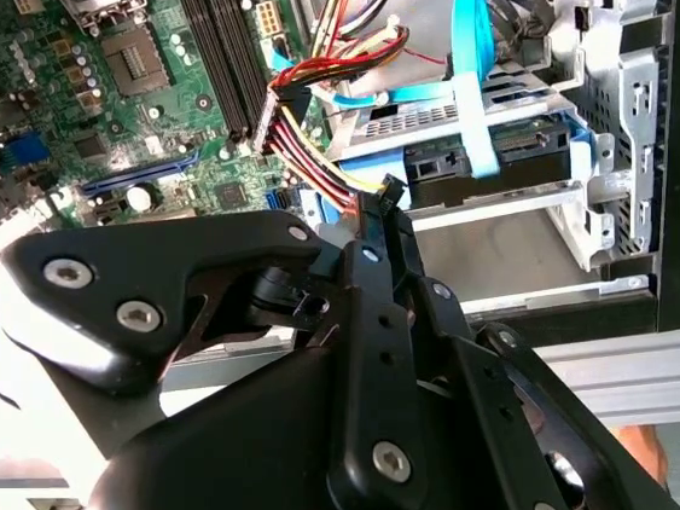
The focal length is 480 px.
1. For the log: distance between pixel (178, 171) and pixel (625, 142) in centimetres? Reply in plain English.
Close to 29.5 cm.
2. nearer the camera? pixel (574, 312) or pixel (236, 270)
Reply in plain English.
Pixel (236, 270) is the nearer one.
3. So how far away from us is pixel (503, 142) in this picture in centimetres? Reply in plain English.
Around 20.1 cm.
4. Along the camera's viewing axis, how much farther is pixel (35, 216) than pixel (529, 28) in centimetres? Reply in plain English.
That's about 11.8 cm.
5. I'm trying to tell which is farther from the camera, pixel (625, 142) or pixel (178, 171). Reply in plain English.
My answer is pixel (178, 171).
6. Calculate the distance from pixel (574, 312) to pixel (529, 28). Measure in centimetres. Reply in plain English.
Roughly 16.0 cm in a straight line.
